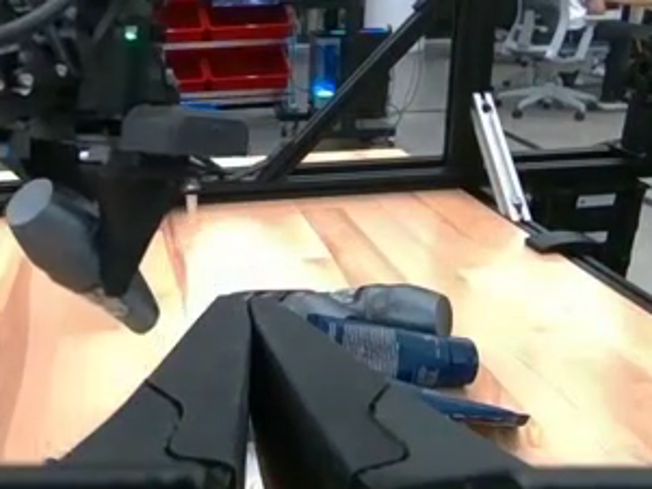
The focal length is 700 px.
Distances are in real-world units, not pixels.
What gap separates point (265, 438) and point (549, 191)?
800mm

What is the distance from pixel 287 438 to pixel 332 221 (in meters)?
0.638

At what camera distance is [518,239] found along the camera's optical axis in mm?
691

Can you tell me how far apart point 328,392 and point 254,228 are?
0.627m

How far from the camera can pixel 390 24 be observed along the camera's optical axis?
3.592m

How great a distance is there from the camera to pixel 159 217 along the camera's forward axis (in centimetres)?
36.5

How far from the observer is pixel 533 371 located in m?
0.481

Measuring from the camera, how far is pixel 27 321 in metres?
0.499

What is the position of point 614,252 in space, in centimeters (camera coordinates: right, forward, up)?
(32.9, 90.4, -0.7)

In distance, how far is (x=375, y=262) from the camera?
24.72 inches

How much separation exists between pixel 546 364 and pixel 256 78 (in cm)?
353.4

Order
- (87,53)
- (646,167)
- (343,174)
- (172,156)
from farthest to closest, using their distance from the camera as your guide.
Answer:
(646,167) → (343,174) → (172,156) → (87,53)

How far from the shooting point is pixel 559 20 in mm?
3883

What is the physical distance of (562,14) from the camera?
3.861m

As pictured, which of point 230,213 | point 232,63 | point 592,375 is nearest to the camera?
point 592,375

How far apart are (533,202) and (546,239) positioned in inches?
7.01

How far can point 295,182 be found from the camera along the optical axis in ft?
2.566

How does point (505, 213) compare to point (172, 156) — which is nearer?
point (172, 156)

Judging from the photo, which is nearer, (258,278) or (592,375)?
(592,375)

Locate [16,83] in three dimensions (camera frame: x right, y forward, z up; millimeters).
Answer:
(-150, 317, 79)

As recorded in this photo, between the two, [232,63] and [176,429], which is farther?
[232,63]

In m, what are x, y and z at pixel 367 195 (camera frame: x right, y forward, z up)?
(0.041, 0.801, 0.055)

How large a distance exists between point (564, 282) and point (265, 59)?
3417mm
